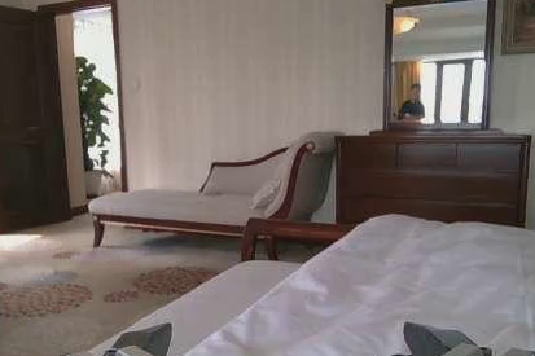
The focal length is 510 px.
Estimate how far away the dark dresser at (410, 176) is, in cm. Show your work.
Actual size ~ 110.9 cm
Edges: (336, 176), (525, 178)
Apparent size = sqrt((525 - 336)**2 + (178 - 176)**2) = 189 px
Distance = focal length * actual size / apparent size = 510 * 110.9 / 189 = 299.3 cm
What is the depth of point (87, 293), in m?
2.899
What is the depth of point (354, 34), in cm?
360.5
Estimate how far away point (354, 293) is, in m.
1.050
